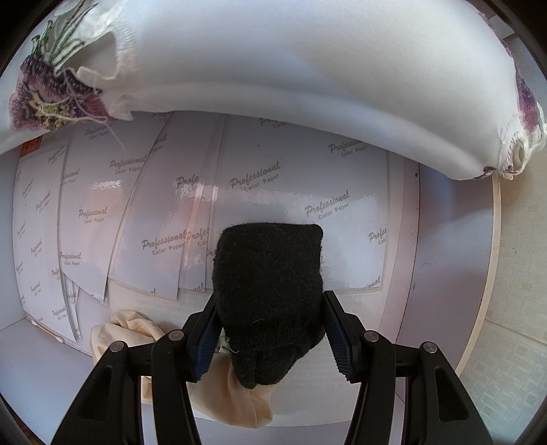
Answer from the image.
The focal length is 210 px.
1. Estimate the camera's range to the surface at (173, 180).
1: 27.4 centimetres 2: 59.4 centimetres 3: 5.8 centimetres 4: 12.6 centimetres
4
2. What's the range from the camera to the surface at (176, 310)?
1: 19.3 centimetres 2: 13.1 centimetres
2
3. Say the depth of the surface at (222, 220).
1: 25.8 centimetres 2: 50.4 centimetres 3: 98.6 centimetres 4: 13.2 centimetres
4
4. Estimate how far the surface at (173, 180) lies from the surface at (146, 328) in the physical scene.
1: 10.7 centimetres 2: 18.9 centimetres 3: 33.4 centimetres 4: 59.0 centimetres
1
